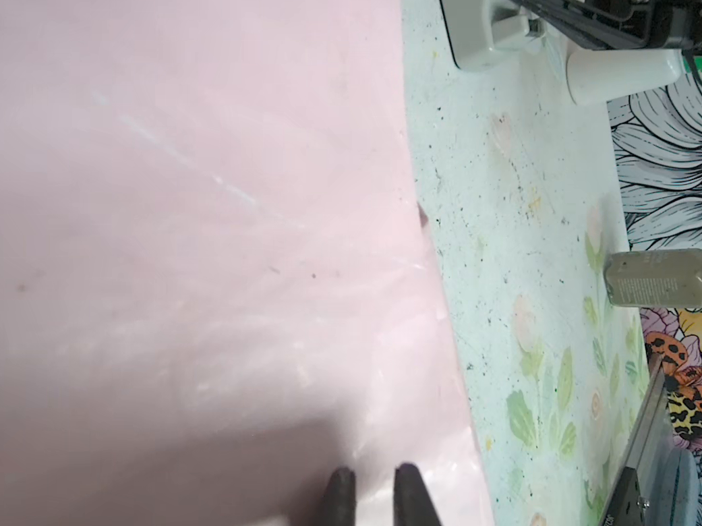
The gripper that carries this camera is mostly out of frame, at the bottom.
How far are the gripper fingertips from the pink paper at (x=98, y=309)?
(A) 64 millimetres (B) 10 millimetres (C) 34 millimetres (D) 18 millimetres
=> (A) 64 millimetres
